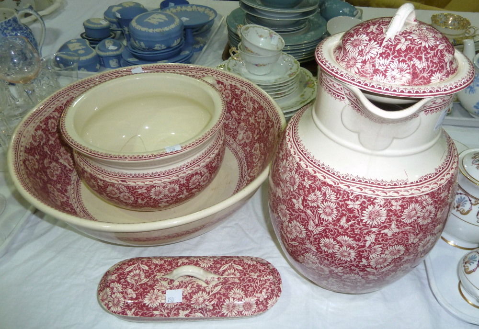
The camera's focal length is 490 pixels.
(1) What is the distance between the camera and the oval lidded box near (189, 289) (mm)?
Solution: 621 mm.
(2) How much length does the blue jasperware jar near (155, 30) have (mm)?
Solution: Estimated 110 mm.
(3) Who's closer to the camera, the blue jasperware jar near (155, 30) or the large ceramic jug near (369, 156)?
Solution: The large ceramic jug, I think.
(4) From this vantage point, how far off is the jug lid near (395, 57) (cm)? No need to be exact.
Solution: Roughly 48 cm from the viewpoint.
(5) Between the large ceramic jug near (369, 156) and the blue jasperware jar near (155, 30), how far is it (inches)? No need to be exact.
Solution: Roughly 24 in.
